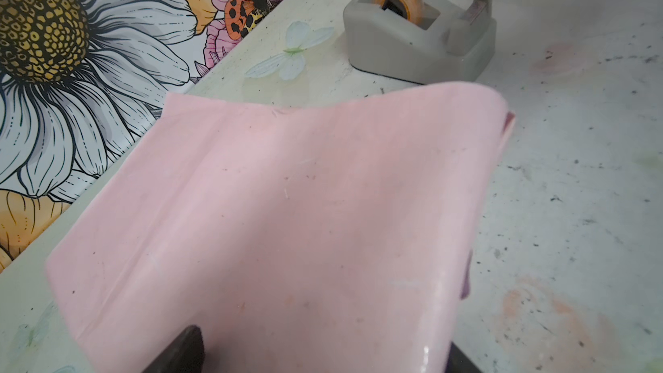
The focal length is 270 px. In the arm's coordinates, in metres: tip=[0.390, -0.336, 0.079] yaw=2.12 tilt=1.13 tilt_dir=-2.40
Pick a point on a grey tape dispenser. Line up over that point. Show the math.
Grey tape dispenser: pixel (421, 38)
Going straight down, the gripper lands at: (310, 345)
Gap right in the picture ≈ 0.080 m
Gap up in the picture ≈ 0.192 m
Picture right, in the arm's axes = (cos(yaw), sin(yaw)) = (cos(2.12), sin(2.12)) = (-0.522, 0.853)
Picture up, in the arm's axes = (-sin(yaw), cos(yaw)) = (-0.853, -0.522)
Move = gap right * picture right + gap up * picture up = 0.080 * (-0.522, 0.853) + 0.192 * (-0.853, -0.522) = (-0.206, -0.032) m
New position = tip + move = (0.390, -0.336) + (-0.206, -0.032) = (0.184, -0.368) m
Length of the move = sqrt((-0.206)^2 + (-0.032)^2) = 0.208 m
Already lined up (within 0.02 m)? 0.208 >= 0.02, so no
